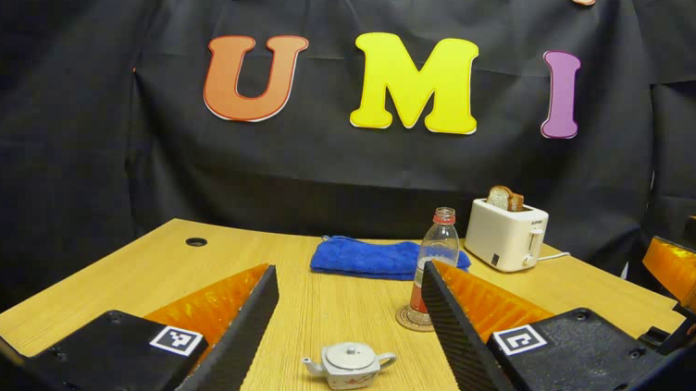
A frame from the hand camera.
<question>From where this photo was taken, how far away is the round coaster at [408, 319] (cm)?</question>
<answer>43.9</answer>
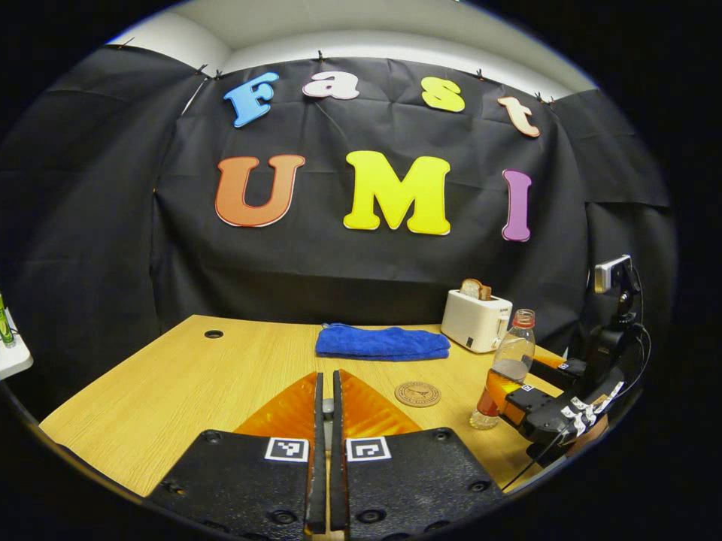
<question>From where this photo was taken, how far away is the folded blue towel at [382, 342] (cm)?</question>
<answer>57.5</answer>
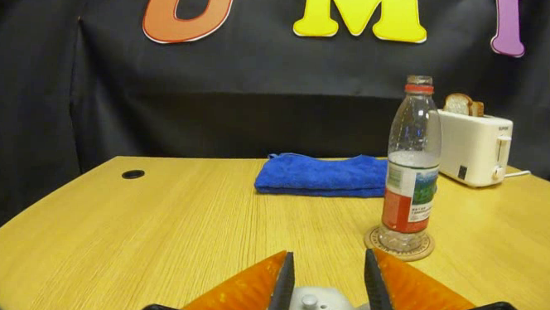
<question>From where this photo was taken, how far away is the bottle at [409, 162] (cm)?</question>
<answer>22.5</answer>
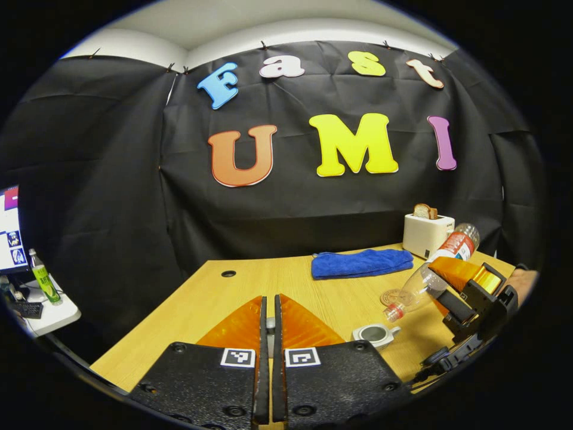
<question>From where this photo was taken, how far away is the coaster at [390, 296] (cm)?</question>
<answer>38.7</answer>
